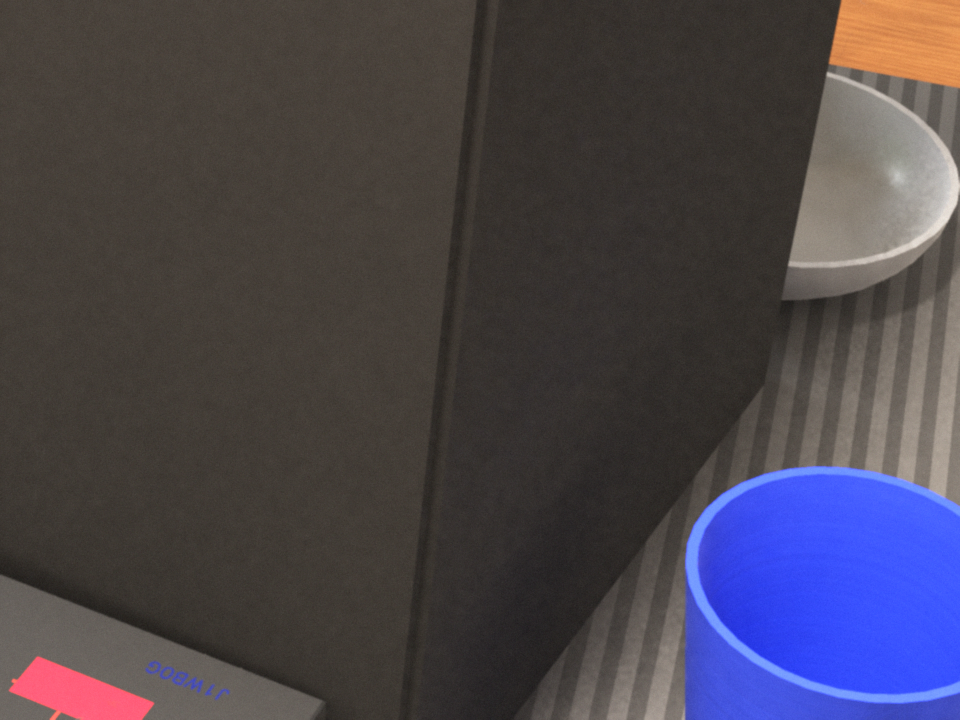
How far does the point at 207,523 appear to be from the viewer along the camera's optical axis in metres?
0.744

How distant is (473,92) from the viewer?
0.631 meters

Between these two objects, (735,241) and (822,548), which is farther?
(735,241)

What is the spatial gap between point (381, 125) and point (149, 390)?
0.121 metres

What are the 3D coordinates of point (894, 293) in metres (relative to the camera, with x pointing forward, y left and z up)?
(1.026, -0.150, 0.024)

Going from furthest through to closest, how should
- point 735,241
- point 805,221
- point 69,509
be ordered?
point 805,221
point 735,241
point 69,509

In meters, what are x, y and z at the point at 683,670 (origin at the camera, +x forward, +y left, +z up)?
(0.862, -0.062, -0.095)

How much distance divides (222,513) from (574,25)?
0.166 meters

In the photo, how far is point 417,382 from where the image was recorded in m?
0.681

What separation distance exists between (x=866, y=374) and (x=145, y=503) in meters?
0.326

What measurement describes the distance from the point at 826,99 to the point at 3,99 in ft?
1.478

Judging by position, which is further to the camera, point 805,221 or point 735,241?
point 805,221

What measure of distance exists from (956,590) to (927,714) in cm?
6.7

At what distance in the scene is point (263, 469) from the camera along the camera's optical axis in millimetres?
723

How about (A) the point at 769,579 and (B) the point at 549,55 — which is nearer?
(B) the point at 549,55

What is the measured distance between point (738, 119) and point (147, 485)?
0.682 feet

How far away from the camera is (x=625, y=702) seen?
33.40 inches

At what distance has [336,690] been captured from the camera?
0.755 m

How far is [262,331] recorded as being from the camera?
0.697m

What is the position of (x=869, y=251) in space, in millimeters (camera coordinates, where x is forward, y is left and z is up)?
(1034, -143, 40)

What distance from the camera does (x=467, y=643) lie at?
76.8 cm

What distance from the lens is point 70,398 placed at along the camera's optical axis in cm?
74.4

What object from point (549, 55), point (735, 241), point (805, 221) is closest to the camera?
point (549, 55)
